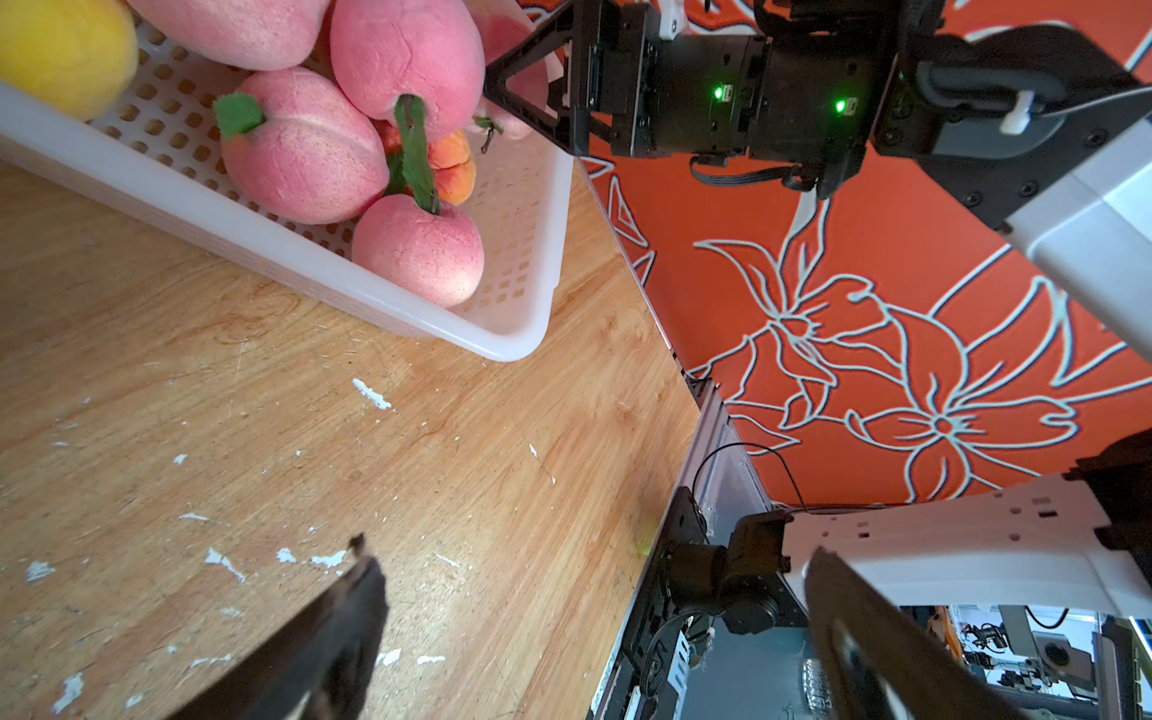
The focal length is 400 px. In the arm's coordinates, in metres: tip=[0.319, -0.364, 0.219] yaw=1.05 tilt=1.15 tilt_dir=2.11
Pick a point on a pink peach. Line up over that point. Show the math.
Pink peach: pixel (405, 46)
Going straight down, the gripper lands at: (307, 566)
Offset right in the picture ≈ -0.051 m (measured in the arm's xy plane; from this camera angle, the point appears right of the landing spot)
Offset up in the picture ≈ 0.219 m
Picture right, in the arm's axes = (cos(yaw), sin(yaw)) = (cos(1.05), sin(1.05)) = (0.498, 0.867)
Picture up, in the arm's axes = (-sin(yaw), cos(yaw)) = (-0.867, 0.498)
Move = offset right × picture right + offset up × picture up = -0.051 × (0.498, 0.867) + 0.219 × (-0.867, 0.498) = (-0.215, 0.065) m
Goal = tip + move = (0.319, -0.364) + (-0.215, 0.065) = (0.104, -0.299) m
Distance to move = √((-0.215)² + 0.065²) = 0.225 m
Lined up to begin with (within 0.02 m)? 0.225 ≥ 0.02, so no
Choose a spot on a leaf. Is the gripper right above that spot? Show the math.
Leaf: pixel (410, 106)
Going straight down, the gripper lands at: (307, 566)
Offset right in the picture ≈ -0.037 m (measured in the arm's xy plane; from this camera angle, the point appears right of the landing spot)
Offset up in the picture ≈ 0.207 m
Picture right, in the arm's axes = (cos(yaw), sin(yaw)) = (cos(1.05), sin(1.05)) = (0.498, 0.867)
Picture up, in the arm's axes = (-sin(yaw), cos(yaw)) = (-0.867, 0.498)
Move = offset right × picture right + offset up × picture up = -0.037 × (0.498, 0.867) + 0.207 × (-0.867, 0.498) = (-0.198, 0.071) m
Goal = tip + move = (0.319, -0.364) + (-0.198, 0.071) = (0.121, -0.293) m
Distance to move = √((-0.198)² + 0.071²) = 0.210 m
Lined up (within 0.02 m)? 0.210 ≥ 0.02, so no
